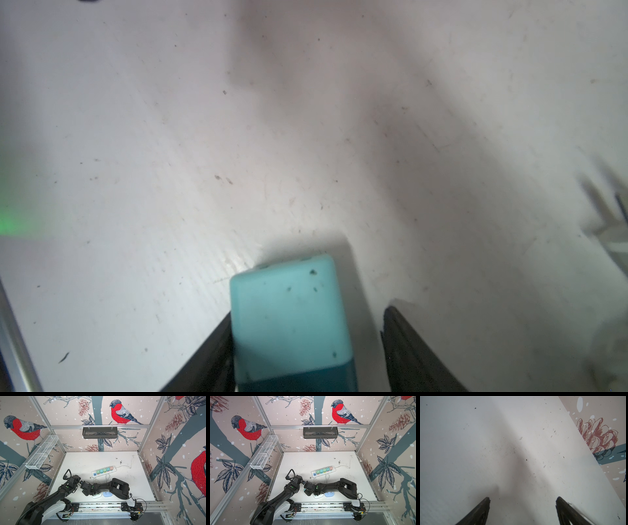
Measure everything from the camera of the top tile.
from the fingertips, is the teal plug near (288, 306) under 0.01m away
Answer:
No
